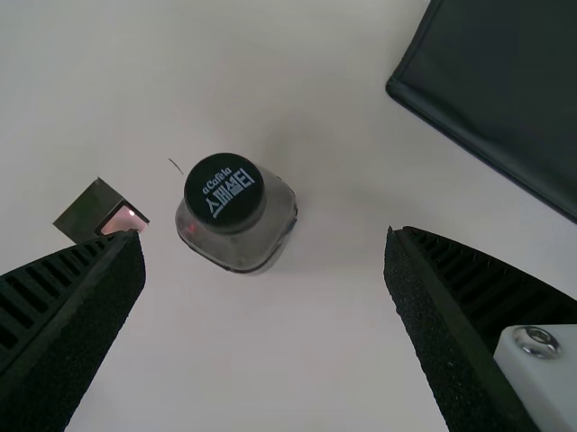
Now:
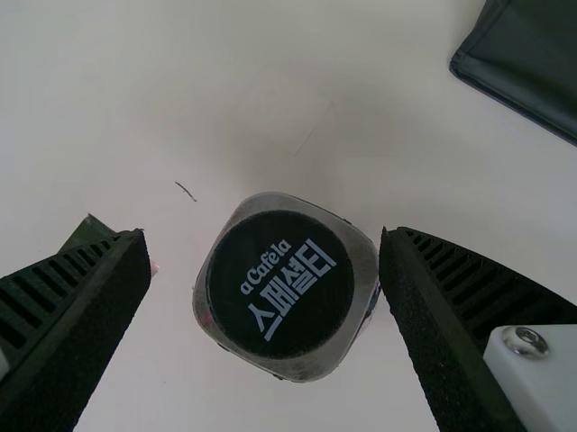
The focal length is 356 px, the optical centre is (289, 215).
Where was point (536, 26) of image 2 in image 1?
[437, 65]
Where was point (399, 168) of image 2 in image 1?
[341, 162]
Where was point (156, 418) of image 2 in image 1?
[137, 335]
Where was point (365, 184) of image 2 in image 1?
[313, 172]
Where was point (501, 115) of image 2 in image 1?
[422, 128]
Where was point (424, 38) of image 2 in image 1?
[369, 65]
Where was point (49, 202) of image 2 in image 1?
[66, 166]
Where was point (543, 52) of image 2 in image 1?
[444, 84]
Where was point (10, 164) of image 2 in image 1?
[37, 135]
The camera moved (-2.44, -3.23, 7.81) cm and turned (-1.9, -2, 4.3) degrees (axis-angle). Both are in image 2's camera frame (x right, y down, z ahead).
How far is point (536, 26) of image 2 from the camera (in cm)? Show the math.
Same point in image 1: (437, 65)
Lens distortion: small
Corrected for the turn = (437, 65) rotated by (1.9, 2, -4.3) degrees = (442, 37)
Shift in x = 442 - 536 = -94 px
Pixels from centre = 442 - 289 = 153 px
Depth = (focal length * move right - pixels from centre * move ahead) / shift = (356 * (-2.44) - 153 * 7.81) / (-94) = (-868.64 - 1194.93) / (-94) = -2063.57 / (-94) = 22.0 cm
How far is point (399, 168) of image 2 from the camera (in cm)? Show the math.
Same point in image 1: (341, 162)
Lens distortion: small
Corrected for the turn = (341, 162) rotated by (1.9, 2, -4.3) degrees = (349, 145)
Shift in x = 349 - 399 = -50 px
Pixels from centre = 349 - 289 = 60 px
Depth = (focal length * move right - pixels from centre * move ahead) / shift = (356 * (-2.44) - 60 * 7.81) / (-50) = (-868.64 - 468.6) / (-50) = -1337.24 / (-50) = 26.7 cm
